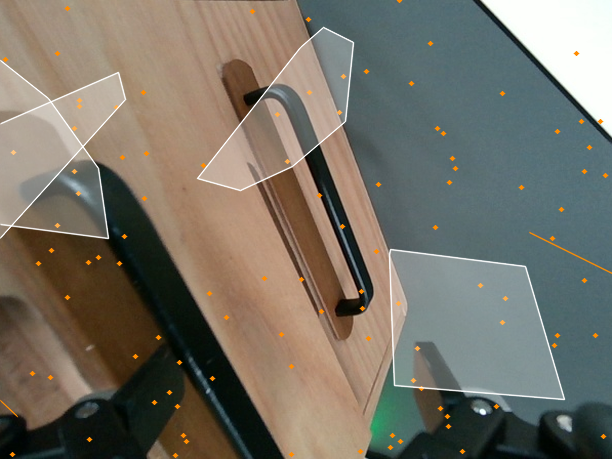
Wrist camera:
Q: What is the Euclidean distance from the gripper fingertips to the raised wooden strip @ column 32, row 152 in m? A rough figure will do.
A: 0.11 m
